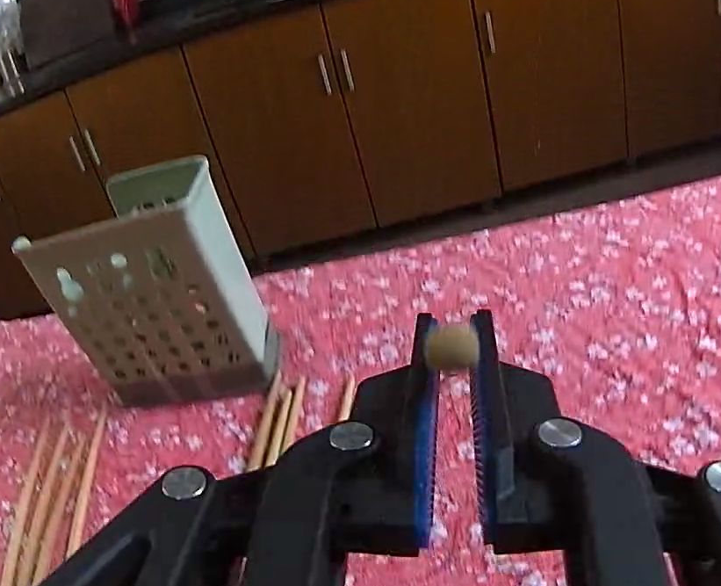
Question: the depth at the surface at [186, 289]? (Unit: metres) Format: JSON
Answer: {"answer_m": 0.31}

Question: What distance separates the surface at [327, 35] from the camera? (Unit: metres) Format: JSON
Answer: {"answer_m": 1.24}

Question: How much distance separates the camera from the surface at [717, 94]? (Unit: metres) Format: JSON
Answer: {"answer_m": 1.35}

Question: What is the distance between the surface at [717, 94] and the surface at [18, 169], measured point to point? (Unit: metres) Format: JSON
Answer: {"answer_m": 2.21}

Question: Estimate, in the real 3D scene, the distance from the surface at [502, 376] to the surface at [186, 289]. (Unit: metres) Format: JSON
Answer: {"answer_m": 0.25}

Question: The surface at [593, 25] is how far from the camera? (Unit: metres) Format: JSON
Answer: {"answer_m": 1.23}

